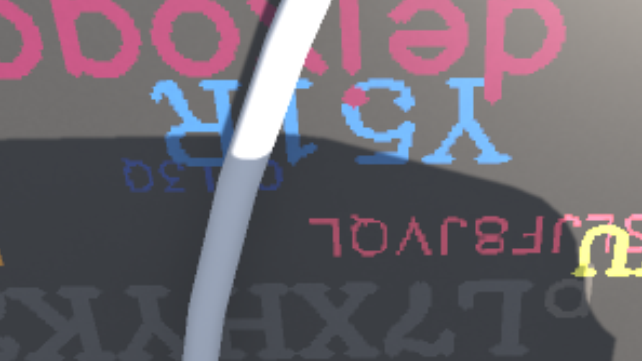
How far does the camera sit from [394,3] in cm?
11.6

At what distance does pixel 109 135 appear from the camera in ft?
0.42

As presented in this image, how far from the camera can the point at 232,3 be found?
0.384ft

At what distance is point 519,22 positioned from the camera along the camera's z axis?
0.380 feet

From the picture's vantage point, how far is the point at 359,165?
12.8 cm

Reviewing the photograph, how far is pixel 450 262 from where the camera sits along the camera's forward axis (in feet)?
0.45

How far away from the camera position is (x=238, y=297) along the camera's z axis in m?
0.14
